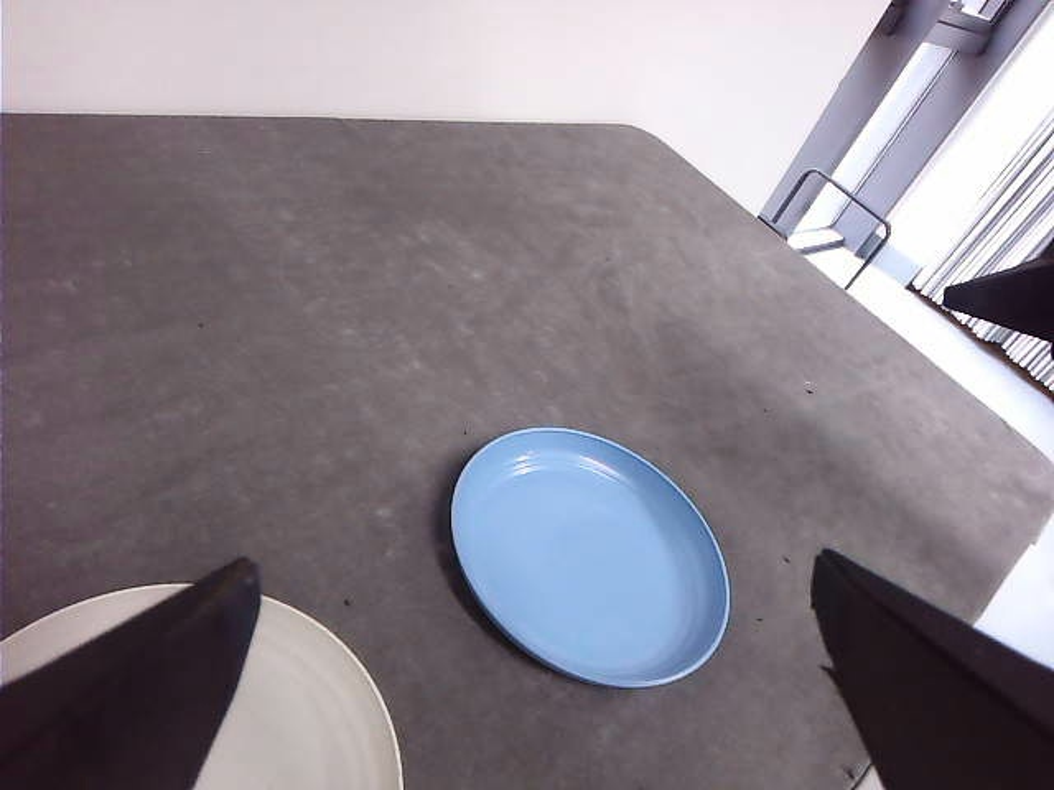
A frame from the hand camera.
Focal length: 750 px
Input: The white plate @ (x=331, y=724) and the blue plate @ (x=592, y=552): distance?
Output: 20.4cm
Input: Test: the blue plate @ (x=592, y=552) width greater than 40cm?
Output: No
